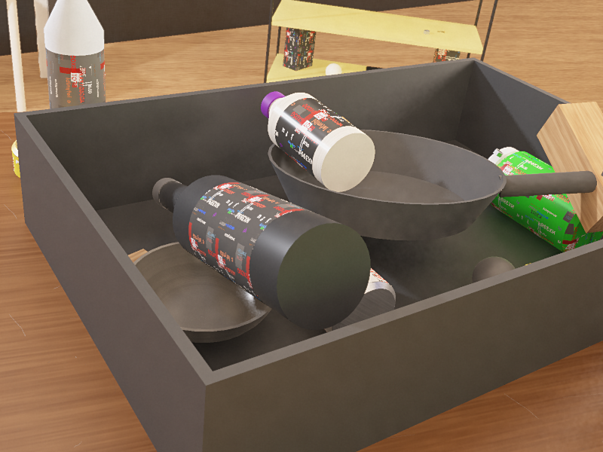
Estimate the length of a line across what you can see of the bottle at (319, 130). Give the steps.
True size ≈ 6.0 cm
Opposite edges: (295, 160), (335, 113)
Size in the image = sqrt((335 - 295)^2 + (160 - 113)^2) = 62 px
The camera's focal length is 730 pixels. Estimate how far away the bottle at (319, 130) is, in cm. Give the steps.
Distance = focal length * true size / size in the image = 730 * 6.0 / 62 = 70.6 cm
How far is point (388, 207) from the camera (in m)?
0.640
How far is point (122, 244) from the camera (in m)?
0.728
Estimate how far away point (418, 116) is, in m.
0.977
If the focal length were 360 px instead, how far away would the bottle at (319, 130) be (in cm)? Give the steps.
Distance = focal length * true size / size in the image = 360 * 6.0 / 62 = 34.8 cm
